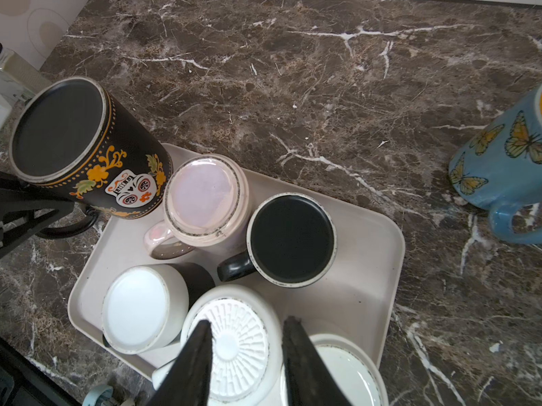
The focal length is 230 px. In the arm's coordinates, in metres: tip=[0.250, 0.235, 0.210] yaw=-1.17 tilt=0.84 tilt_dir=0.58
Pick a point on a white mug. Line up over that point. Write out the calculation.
White mug: pixel (206, 205)
Going straight down, the gripper lands at: (270, 308)
Error right in the image ≈ -0.052 m
Error up in the image ≈ 0.081 m
Image right, in the arm's axes = (cos(yaw), sin(yaw)) = (cos(-1.17), sin(-1.17)) = (0.390, -0.921)
Image up, in the arm's axes = (-sin(yaw), cos(yaw)) = (0.921, 0.390)
Move = error right × image right + error up × image up = -0.052 × (0.390, -0.921) + 0.081 × (0.921, 0.390) = (0.054, 0.079) m
New position = tip + move = (0.250, 0.235) + (0.054, 0.079) = (0.304, 0.314) m
Length of the move = √(0.054² + 0.079²) = 0.096 m
Lined up before the move (within 0.02 m)? 0.096 ≥ 0.02, so no
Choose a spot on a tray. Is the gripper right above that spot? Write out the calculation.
Tray: pixel (349, 299)
Going straight down, the gripper lands at: (270, 308)
Error right in the image ≈ 0.082 m
Error up in the image ≈ 0.004 m
Image right, in the arm's axes = (cos(yaw), sin(yaw)) = (cos(-1.17), sin(-1.17)) = (0.390, -0.921)
Image up, in the arm's axes = (-sin(yaw), cos(yaw)) = (0.921, 0.390)
Move = error right × image right + error up × image up = 0.082 × (0.390, -0.921) + 0.004 × (0.921, 0.390) = (0.036, -0.074) m
New position = tip + move = (0.250, 0.235) + (0.036, -0.074) = (0.286, 0.161) m
Length of the move = √(0.036² + (-0.074)²) = 0.082 m
Lined up (within 0.02 m)? 0.082 ≥ 0.02, so no
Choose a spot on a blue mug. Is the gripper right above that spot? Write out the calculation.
Blue mug: pixel (512, 169)
Going straight down, the gripper lands at: (270, 308)
Error right in the image ≈ 0.223 m
Error up in the image ≈ 0.111 m
Image right, in the arm's axes = (cos(yaw), sin(yaw)) = (cos(-1.17), sin(-1.17)) = (0.390, -0.921)
Image up, in the arm's axes = (-sin(yaw), cos(yaw)) = (0.921, 0.390)
Move = error right × image right + error up × image up = 0.223 × (0.390, -0.921) + 0.111 × (0.921, 0.390) = (0.189, -0.162) m
New position = tip + move = (0.250, 0.235) + (0.189, -0.162) = (0.439, 0.073) m
Length of the move = √(0.189² + (-0.162)²) = 0.249 m
Lined up (within 0.02 m)? 0.249 ≥ 0.02, so no
